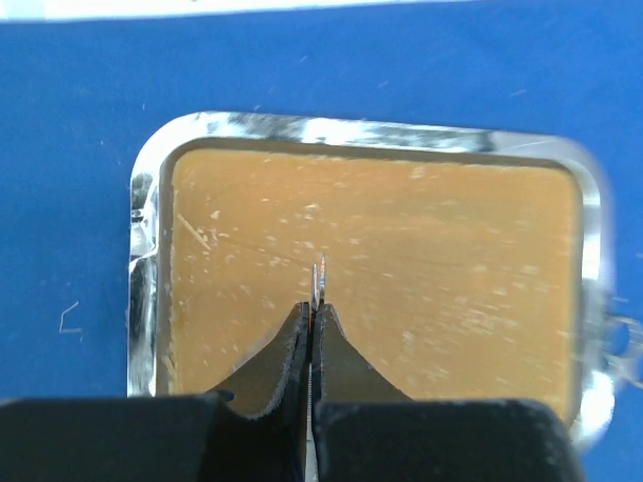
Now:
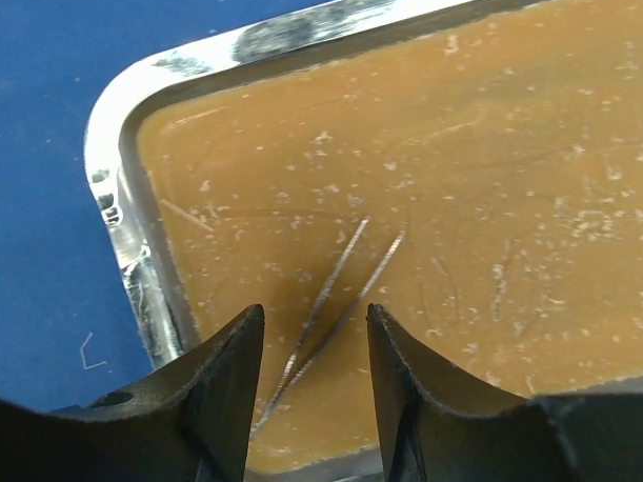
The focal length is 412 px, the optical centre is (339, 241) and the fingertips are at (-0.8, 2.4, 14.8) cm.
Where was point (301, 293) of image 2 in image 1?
[261, 316]
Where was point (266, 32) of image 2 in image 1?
[297, 124]
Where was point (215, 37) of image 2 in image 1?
[258, 114]
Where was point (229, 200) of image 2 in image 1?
[230, 230]
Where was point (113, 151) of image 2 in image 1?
[156, 168]
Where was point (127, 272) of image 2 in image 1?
[134, 261]
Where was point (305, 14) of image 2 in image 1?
[327, 122]
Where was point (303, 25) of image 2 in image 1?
[323, 129]
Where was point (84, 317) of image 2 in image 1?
[76, 287]
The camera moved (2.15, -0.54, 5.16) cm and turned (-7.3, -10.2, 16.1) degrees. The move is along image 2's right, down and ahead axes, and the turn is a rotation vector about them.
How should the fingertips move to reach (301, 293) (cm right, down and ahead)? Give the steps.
Same point in image 1: (261, 316)
Lens distortion: small
Corrected for the turn = (261, 316) rotated by (7.3, 10.2, -16.1) degrees = (351, 271)
Disparity in x = 351 - 301 = 50 px
Pixels from centre = 351 - 339 = 12 px
Depth = (focal length * move right - pixels from centre * move ahead) / disparity = (412 * 2.15 - 12 * 5.16) / 50 = (885.8 - 61.92) / 50 = 823.88 / 50 = 16.5 cm
Right of the camera = (x - centre x) * depth / focal length = (301 - 339) * 16.5 / 412 = -1.5 cm
Down from the camera = (y - centre y) * depth / focal length = (293 - 241) * 16.5 / 412 = 2.1 cm
From the fingertips = (right, down, depth) - fingertips = (-1.5, 2.1, 16.5) - (-0.8, 2.4, 14.8) = (-0.7, -0.3, 1.7) cm
Is that point where the fingertips would close? maybe
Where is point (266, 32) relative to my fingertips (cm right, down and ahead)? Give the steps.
Same point in image 1: (297, 124)
Lens distortion: small
Corrected for the turn = (297, 124) rotated by (7.3, 10.2, -16.1) degrees = (330, 74)
Disparity in x = 330 - 266 = 64 px
Pixels from centre = 330 - 339 = -9 px
Depth = (focal length * move right - pixels from centre * move ahead) / disparity = (412 * 2.15 - (-9) * 5.16) / 64 = (885.8 - (-46.44)) / 64 = 932.24 / 64 = 14.6 cm
Right of the camera = (x - centre x) * depth / focal length = (266 - 339) * 14.6 / 412 = -2.6 cm
Down from the camera = (y - centre y) * depth / focal length = (32 - 241) * 14.6 / 412 = -7.4 cm
From the fingertips = (right, down, depth) - fingertips = (-2.6, -7.4, 14.6) - (-0.8, 2.4, 14.8) = (-1.8, -9.8, -0.2) cm
Is that point where the fingertips would close? no
